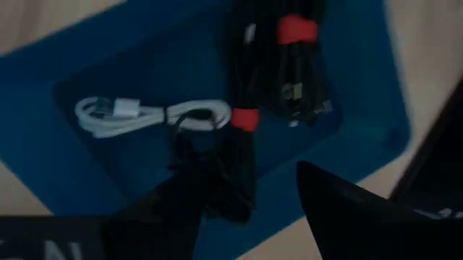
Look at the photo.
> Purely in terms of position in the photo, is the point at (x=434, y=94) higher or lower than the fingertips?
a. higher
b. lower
a. higher
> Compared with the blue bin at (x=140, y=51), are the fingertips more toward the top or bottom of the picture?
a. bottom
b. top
a. bottom
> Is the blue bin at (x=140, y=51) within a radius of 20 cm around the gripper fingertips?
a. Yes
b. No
a. Yes
